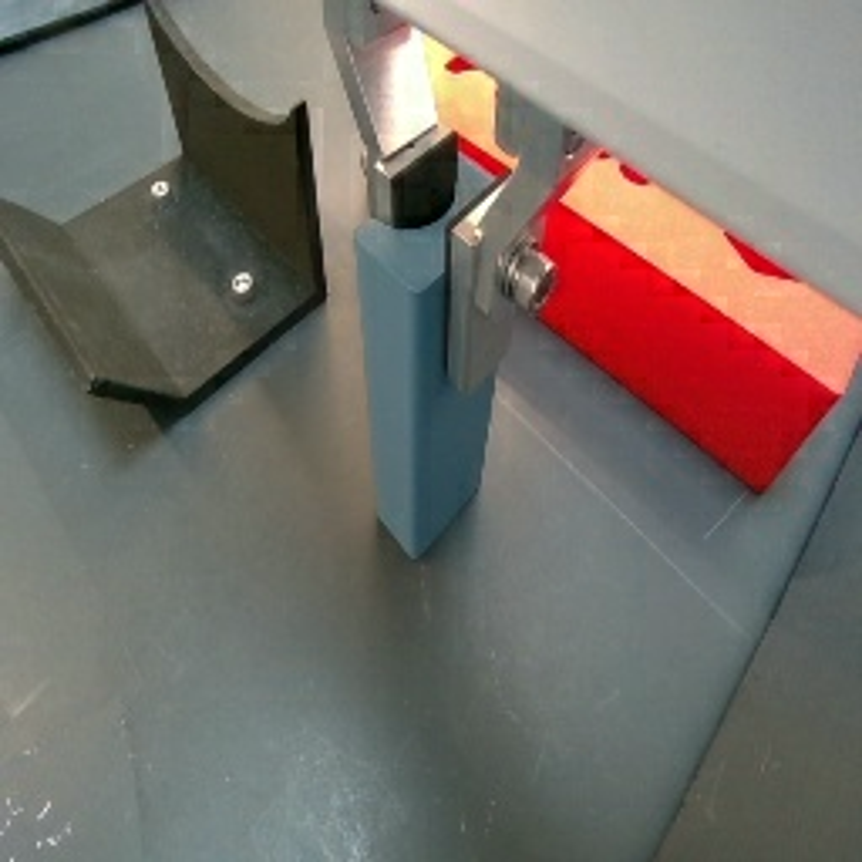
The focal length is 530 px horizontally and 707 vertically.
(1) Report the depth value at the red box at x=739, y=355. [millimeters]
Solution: 193
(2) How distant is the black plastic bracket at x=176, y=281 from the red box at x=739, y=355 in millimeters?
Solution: 243
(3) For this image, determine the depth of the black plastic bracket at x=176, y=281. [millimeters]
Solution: 249
